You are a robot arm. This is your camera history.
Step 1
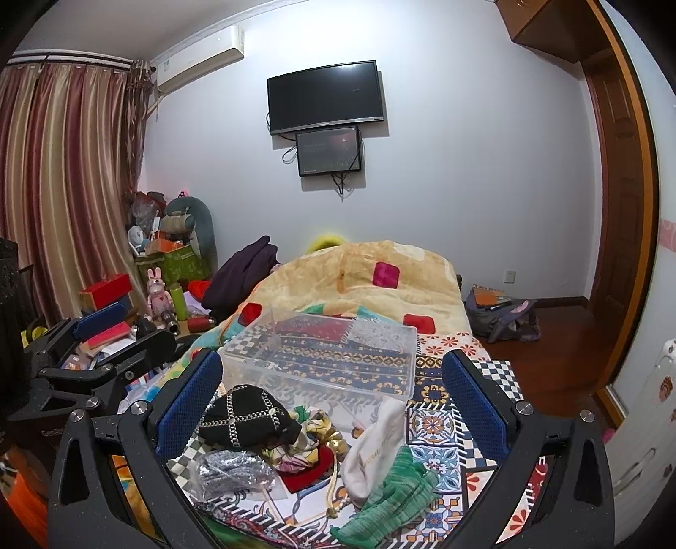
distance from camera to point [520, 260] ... 1.49 meters.
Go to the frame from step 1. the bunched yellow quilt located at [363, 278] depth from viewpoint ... 0.86 meters.
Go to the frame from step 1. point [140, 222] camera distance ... 1.71 meters.
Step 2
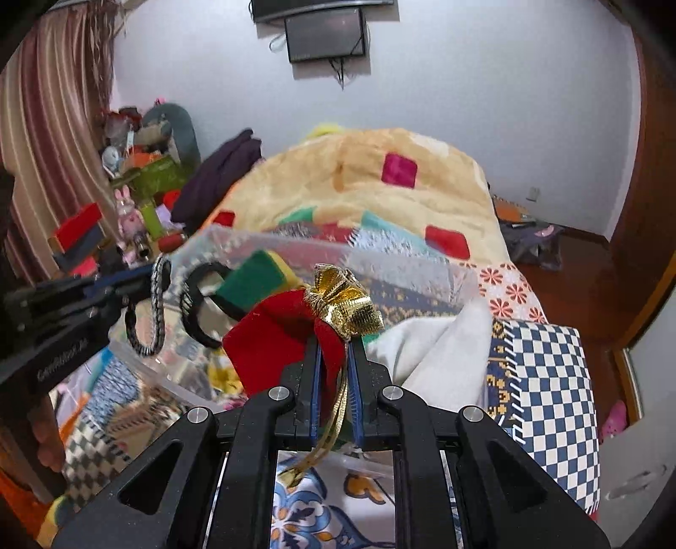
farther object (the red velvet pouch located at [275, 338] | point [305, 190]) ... Point [305, 190].
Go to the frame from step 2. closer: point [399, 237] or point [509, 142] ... Point [399, 237].
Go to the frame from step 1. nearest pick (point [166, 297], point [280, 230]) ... Point [166, 297].
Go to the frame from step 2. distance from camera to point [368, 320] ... 0.11 meters.
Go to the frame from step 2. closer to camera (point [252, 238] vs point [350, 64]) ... Point [252, 238].
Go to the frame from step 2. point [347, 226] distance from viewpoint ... 0.43 meters.
